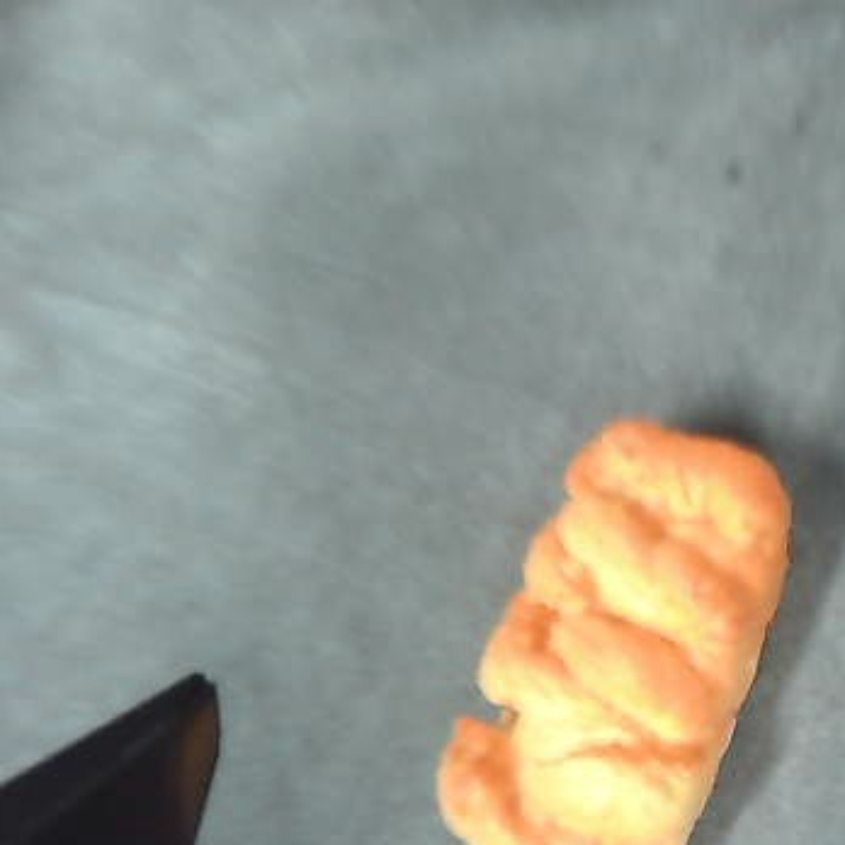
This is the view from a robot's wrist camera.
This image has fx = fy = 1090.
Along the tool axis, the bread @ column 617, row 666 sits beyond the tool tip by 9.4 centimetres.
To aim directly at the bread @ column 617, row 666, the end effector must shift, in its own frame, down.
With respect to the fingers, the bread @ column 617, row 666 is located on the right.
